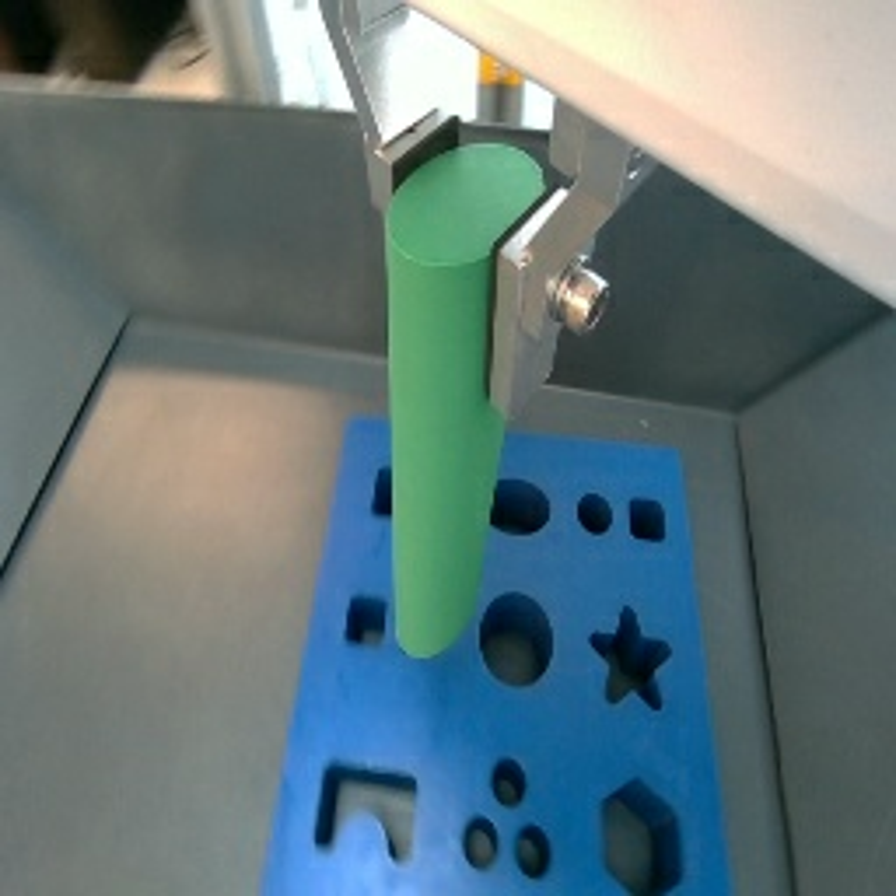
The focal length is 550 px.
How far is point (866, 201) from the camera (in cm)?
6.2
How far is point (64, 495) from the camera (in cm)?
42.1
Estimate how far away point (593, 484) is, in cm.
35.9
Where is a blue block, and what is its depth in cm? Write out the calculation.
Pixel: (565, 743)
Edge pixels: (306, 658), (701, 658)
Apparent size = 701 - 306 = 395 px
Physical size ≈ 22.6 cm
Depth = focal length * physical size / apparent size = 550 * 22.6 / 395 = 31.5 cm
